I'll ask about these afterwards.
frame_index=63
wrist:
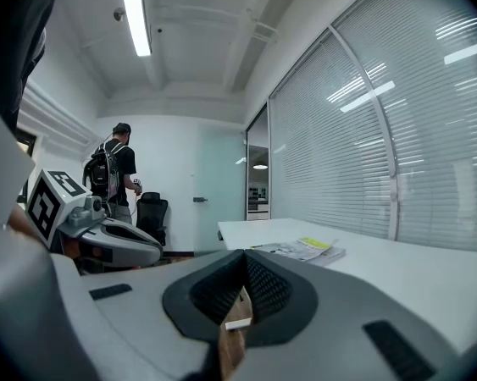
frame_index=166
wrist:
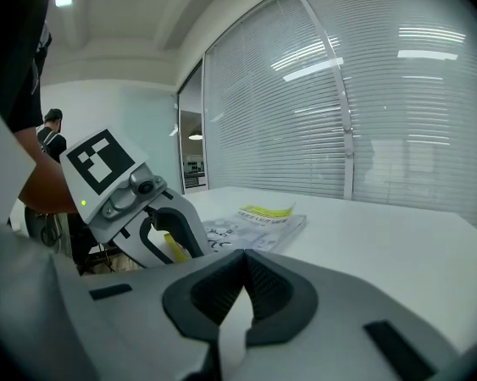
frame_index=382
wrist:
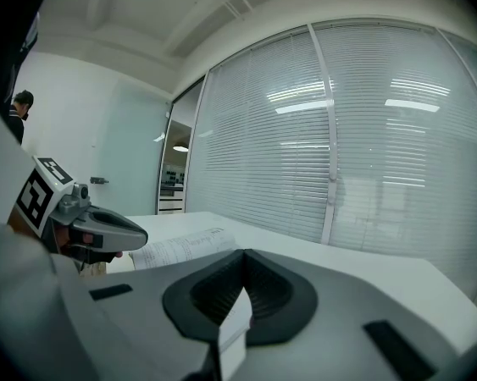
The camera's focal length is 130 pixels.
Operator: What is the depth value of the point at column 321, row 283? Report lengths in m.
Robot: 0.23
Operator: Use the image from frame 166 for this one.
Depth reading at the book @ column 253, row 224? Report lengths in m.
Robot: 0.27
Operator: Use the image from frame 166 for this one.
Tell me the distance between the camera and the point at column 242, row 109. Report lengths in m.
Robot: 0.77
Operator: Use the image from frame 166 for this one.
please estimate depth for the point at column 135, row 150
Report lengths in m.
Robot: 0.12
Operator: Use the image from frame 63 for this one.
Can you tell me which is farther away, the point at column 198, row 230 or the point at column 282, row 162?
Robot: point at column 198, row 230
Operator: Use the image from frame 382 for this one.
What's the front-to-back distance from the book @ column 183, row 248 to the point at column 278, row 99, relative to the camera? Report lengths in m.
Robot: 0.37
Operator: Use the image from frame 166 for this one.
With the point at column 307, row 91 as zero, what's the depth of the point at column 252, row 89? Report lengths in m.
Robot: 0.22
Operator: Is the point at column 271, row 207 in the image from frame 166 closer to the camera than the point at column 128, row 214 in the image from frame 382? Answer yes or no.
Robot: yes
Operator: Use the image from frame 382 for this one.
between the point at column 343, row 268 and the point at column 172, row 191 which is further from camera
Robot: point at column 172, row 191
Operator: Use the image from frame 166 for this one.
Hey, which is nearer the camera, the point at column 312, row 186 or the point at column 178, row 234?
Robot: point at column 178, row 234
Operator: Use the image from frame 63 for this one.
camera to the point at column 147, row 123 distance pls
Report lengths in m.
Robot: 1.87
